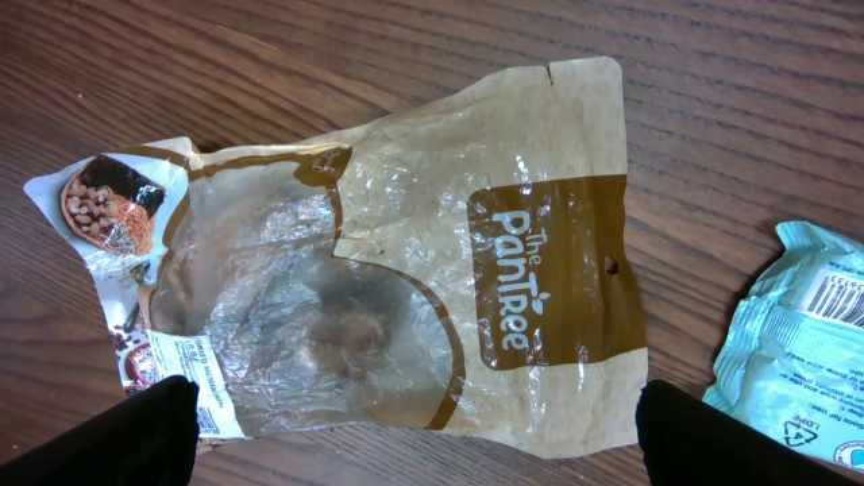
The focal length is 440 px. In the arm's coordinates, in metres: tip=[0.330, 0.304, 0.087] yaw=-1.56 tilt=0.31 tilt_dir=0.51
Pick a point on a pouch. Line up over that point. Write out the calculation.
Pouch: at (407, 272)
Spot straight below the gripper: (458, 305)
Error right in the image: about -0.020 m
Error up in the image: about 0.012 m
Image right, in the arm's axes = (cos(yaw), sin(yaw)) = (cos(-1.56), sin(-1.56)) = (0.011, -1.000)
Image up, in the arm's axes = (-sin(yaw), cos(yaw)) = (1.000, 0.011)
Move = error right * image right + error up * image up = -0.020 * (0.011, -1.000) + 0.012 * (1.000, 0.011) = (0.012, 0.020) m
Goal = tip + move = (0.330, 0.304) + (0.012, 0.020) = (0.342, 0.324) m
Length of the move = sqrt(0.012^2 + 0.020^2) = 0.023 m
Already lined up (within 0.02 m)? 0.023 >= 0.02, so no
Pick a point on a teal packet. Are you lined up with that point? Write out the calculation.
Teal packet: at (797, 339)
Spot straight below the gripper: (458, 305)
Error right in the image: about 0.115 m
Error up in the image: about -0.006 m
Image right, in the arm's axes = (cos(yaw), sin(yaw)) = (cos(-1.56), sin(-1.56)) = (0.011, -1.000)
Image up, in the arm's axes = (-sin(yaw), cos(yaw)) = (1.000, 0.011)
Move = error right * image right + error up * image up = 0.115 * (0.011, -1.000) + (-0.006) * (1.000, 0.011) = (-0.005, -0.115) m
Goal = tip + move = (0.330, 0.304) + (-0.005, -0.115) = (0.325, 0.189) m
Length of the move = sqrt((-0.005)^2 + (-0.115)^2) = 0.115 m
Lined up (within 0.02 m)? 0.115 >= 0.02, so no
